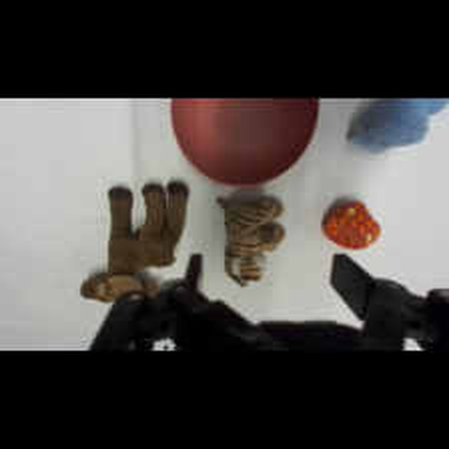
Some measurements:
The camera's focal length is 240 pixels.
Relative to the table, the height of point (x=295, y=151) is 5 cm.
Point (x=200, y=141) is 2 cm above the table.
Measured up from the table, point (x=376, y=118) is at 5 cm.
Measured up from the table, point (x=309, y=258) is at 0 cm.
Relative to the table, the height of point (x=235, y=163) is 2 cm.
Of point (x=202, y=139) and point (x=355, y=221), point (x=202, y=139) is lower.
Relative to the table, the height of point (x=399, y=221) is 0 cm.
